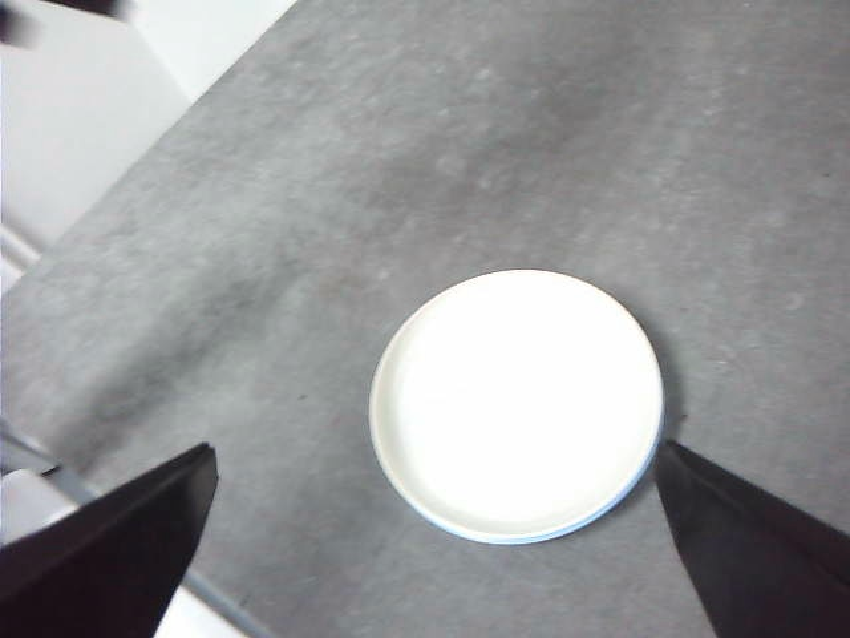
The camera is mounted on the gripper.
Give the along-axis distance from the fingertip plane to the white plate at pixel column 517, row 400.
0.285 m
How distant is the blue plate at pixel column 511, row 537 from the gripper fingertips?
0.278 m
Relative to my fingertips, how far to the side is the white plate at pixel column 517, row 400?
0.060 m right
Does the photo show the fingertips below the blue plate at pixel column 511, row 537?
no
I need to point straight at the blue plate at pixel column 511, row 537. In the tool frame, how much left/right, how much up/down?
0.047 m right / 0.192 m down
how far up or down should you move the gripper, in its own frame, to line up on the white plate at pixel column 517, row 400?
0.145 m down
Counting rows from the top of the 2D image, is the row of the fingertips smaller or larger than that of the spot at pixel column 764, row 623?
smaller
